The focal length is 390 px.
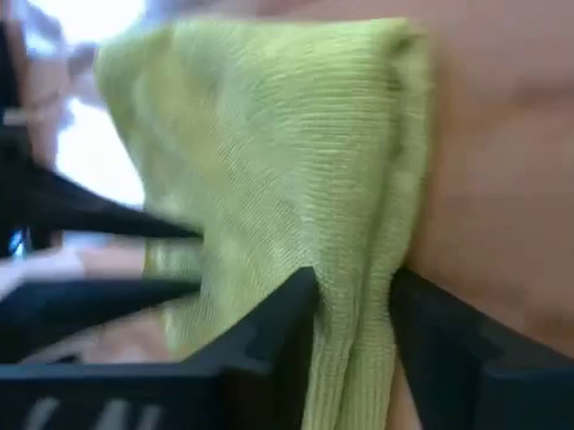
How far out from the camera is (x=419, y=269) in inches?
3.43

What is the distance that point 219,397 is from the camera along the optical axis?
0.04 m

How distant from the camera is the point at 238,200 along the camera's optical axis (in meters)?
0.13

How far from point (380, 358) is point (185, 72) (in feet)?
0.36

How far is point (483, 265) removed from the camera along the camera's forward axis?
7.4 centimetres

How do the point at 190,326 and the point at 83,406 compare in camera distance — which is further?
the point at 190,326

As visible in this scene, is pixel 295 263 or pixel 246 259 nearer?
pixel 295 263

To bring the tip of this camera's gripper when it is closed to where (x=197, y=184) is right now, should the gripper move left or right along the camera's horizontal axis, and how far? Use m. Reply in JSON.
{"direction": "left", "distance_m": 0.051}

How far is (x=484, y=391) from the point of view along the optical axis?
55mm

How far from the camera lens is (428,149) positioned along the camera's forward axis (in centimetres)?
7.9

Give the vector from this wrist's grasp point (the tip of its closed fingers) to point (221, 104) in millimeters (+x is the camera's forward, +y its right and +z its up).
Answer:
(17, -40, 54)

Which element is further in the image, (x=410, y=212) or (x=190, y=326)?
(x=190, y=326)

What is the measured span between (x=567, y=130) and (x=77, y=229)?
14.0cm

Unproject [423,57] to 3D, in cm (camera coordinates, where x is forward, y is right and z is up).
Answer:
(7.6, 2.8, 3.2)

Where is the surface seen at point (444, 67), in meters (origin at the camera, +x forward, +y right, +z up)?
(0.074, 0.031, 0.029)

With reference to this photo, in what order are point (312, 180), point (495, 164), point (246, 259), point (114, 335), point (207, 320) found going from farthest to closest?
point (114, 335) → point (207, 320) → point (246, 259) → point (312, 180) → point (495, 164)

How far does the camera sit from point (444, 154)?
0.08 metres

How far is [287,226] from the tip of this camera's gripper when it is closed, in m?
0.03

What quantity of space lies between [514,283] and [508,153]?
0.02 m

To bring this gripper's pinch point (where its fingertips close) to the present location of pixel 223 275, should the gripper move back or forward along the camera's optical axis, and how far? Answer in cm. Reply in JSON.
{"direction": "forward", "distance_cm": 3.3}

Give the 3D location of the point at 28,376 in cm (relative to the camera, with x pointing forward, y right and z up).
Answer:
(3.7, -2.3, -1.5)

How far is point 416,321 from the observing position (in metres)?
0.08

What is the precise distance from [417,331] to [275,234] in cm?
5.0

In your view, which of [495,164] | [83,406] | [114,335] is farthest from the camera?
[114,335]

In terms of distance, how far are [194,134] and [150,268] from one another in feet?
0.24

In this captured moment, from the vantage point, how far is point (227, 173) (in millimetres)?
130
